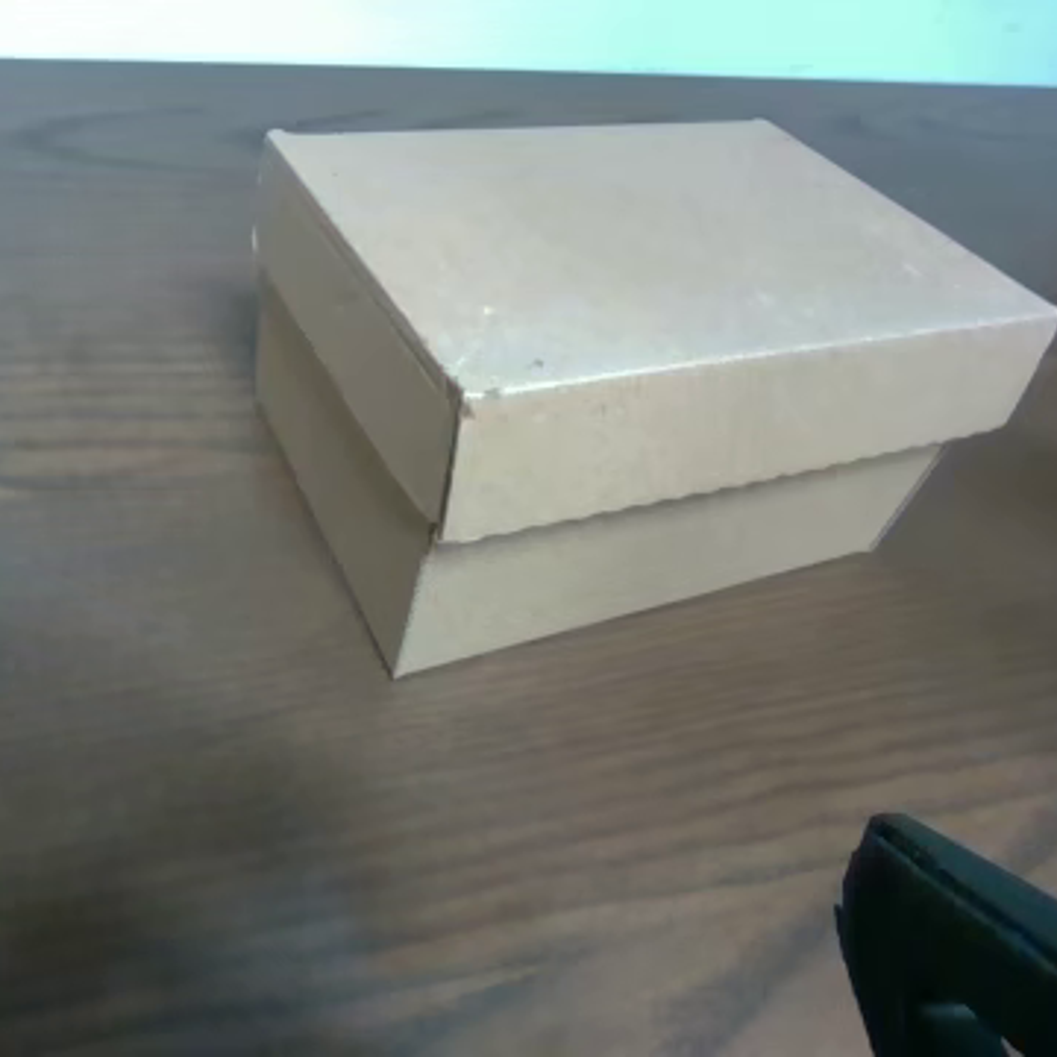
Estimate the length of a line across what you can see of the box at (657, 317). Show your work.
Physical size: about 16.1 cm
Edges: (653, 127), (665, 602)
Size in pixels = sqrt((665 - 653)^2 + (602 - 127)^2) = 475 px
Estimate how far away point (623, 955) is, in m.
0.229
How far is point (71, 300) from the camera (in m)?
0.377
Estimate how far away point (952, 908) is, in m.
0.077
